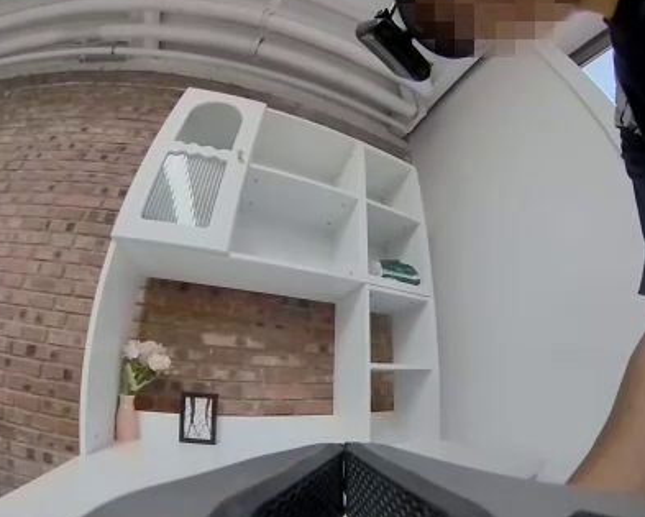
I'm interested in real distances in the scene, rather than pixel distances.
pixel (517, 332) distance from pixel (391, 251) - 65.4cm.
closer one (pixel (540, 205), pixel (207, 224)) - Pixel (207, 224).
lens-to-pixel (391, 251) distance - 114.4cm.
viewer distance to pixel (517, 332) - 78.4cm.
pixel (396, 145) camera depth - 179.8cm.
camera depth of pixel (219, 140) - 80.6cm.
